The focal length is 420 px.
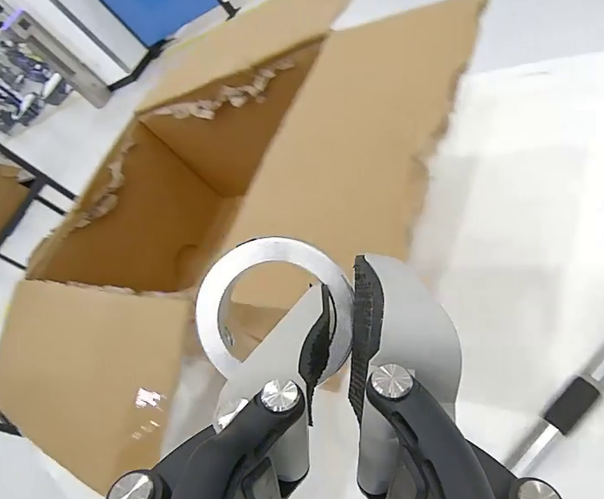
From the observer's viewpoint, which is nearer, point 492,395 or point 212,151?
point 492,395

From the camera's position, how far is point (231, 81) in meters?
0.41

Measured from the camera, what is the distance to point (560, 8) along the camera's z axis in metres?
1.39

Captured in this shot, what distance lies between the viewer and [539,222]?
30.5 cm

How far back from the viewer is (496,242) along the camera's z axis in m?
0.32

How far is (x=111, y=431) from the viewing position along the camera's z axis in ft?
0.84

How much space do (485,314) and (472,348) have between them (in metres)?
0.03

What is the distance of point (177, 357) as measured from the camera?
23.9 cm

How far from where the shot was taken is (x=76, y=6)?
405.7 centimetres

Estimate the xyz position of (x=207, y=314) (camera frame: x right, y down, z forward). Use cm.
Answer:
(-3.0, 2.0, 12.9)

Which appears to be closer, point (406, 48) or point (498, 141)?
point (406, 48)

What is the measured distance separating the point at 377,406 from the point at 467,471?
2.1cm

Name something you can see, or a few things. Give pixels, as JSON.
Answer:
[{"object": "metal ring", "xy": [234, 320]}]

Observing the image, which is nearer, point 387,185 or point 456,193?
point 387,185

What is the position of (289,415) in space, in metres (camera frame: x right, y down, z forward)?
(-0.003, 0.033, 0.081)

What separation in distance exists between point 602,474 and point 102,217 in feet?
1.68

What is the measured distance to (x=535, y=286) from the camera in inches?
11.06

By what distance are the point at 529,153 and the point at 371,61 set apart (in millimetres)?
177
